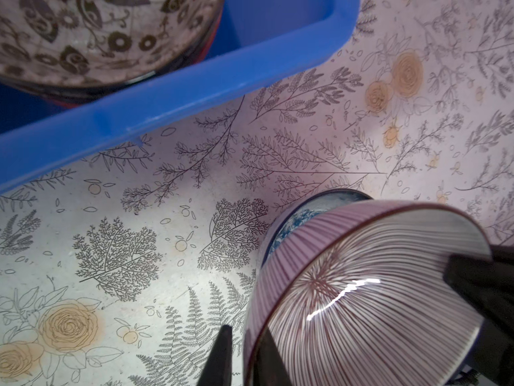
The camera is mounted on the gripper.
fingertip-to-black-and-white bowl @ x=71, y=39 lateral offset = left: 7.7 centimeters
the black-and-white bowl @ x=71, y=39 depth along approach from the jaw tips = 6.3 centimeters
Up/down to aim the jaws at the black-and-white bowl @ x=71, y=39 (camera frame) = up
